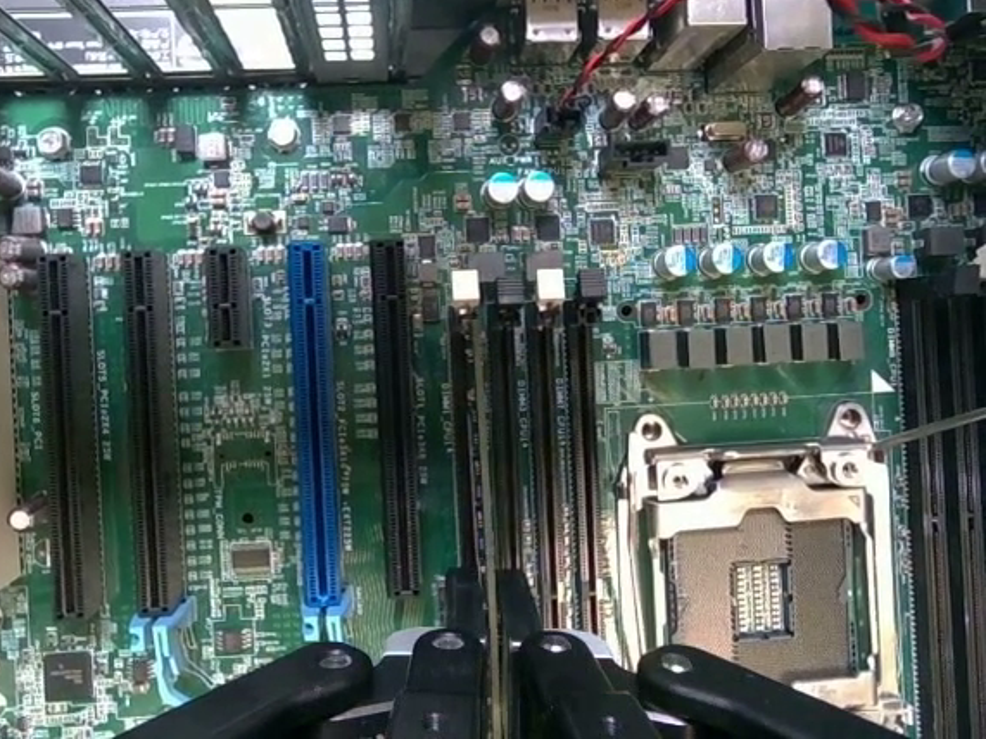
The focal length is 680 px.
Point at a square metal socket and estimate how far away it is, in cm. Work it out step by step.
Location: (764, 575)
Edges: (618, 570), (894, 553)
Apparent size = √((894 - 618)² + (570 - 553)²) = 277 px
Real size ≈ 7.8 cm
Depth = focal length × real size / apparent size = 680 × 7.8 / 277 = 19.1 cm
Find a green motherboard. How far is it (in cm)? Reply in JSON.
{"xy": [225, 499], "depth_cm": 17.7}
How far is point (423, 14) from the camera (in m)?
0.174
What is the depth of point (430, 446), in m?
0.179
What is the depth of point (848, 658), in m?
0.183
